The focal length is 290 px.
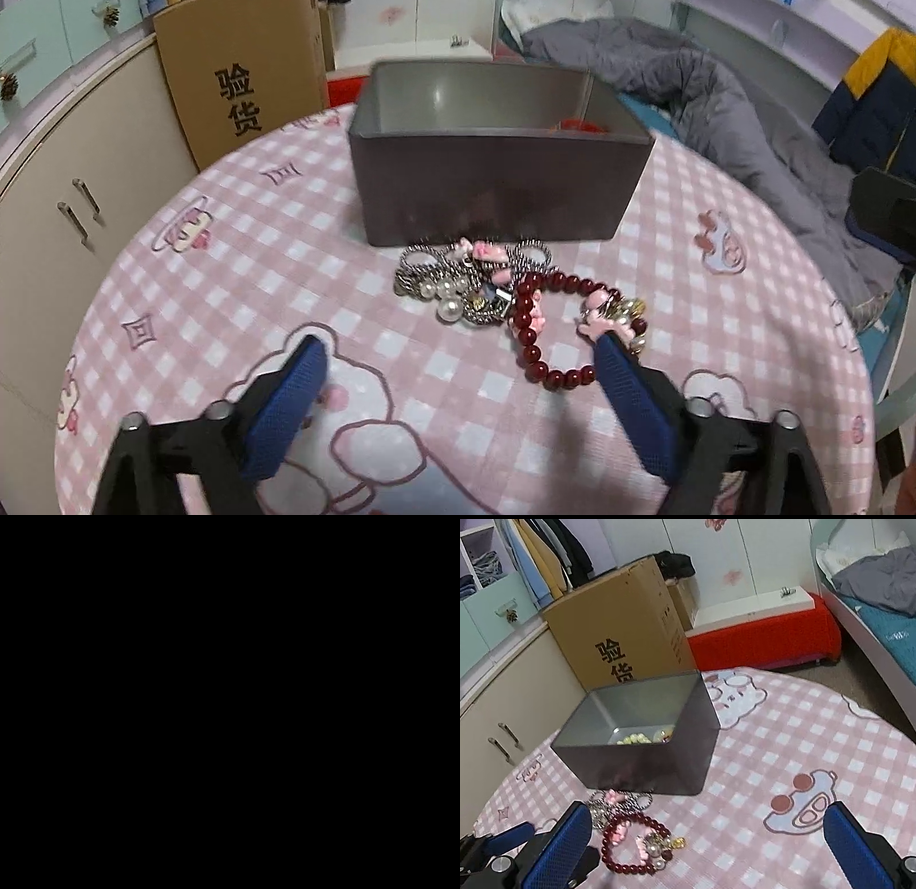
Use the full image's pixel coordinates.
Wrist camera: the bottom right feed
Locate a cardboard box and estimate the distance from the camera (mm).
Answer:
[619,629], 1078 mm

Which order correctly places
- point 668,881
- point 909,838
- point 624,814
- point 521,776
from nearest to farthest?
point 909,838
point 668,881
point 624,814
point 521,776

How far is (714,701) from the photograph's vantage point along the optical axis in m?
0.340

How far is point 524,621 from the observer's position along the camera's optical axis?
1099mm

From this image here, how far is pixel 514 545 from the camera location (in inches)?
39.66

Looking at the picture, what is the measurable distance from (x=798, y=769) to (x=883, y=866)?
0.173m

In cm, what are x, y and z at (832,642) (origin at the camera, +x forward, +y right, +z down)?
(136.2, 75.0, -33.5)

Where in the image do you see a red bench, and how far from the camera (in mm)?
(764,639), 1404 mm

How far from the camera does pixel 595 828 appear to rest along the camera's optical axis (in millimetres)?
251

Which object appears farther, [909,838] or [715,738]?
[715,738]

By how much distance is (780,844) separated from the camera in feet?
0.597

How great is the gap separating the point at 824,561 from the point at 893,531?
57.6 cm

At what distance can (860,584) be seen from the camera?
104.8 cm

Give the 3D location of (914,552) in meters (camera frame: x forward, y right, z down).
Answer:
(0.953, 1.089, -0.783)

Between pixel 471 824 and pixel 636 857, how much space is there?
0.731 metres

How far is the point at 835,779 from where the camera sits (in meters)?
0.206

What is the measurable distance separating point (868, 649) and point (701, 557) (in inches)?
41.13

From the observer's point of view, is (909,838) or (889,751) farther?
(889,751)

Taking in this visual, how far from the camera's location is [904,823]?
0.494 ft
